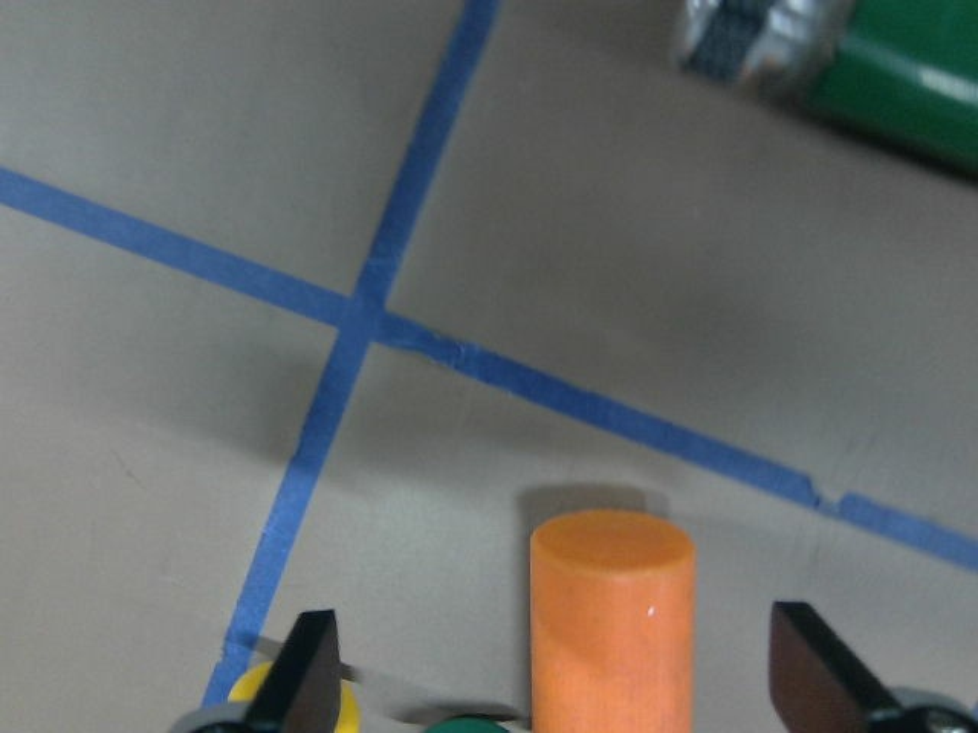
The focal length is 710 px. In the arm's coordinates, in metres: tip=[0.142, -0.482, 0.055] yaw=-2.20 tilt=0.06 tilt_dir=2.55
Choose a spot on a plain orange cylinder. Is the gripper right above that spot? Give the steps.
Plain orange cylinder: at (612, 613)
Spot straight below the gripper: (535, 542)
Gap right in the picture ≈ 0.021 m
Gap up in the picture ≈ -0.015 m
Picture right, in the arm's axes = (cos(yaw), sin(yaw)) = (cos(-2.20), sin(-2.20)) = (-0.589, -0.808)
Picture up, in the arm's axes = (-sin(yaw), cos(yaw)) = (0.808, -0.589)
Move = gap right · picture right + gap up · picture up = 0.021 · (-0.589, -0.808) + (-0.015) · (0.808, -0.589) = (-0.024, -0.008) m
Target = tip + move = (0.142, -0.482) + (-0.024, -0.008) = (0.118, -0.490) m
Length of the move = √((-0.024)² + (-0.008)²) = 0.025 m
Lined up (within 0.02 m)? 0.025 ≥ 0.02, so no
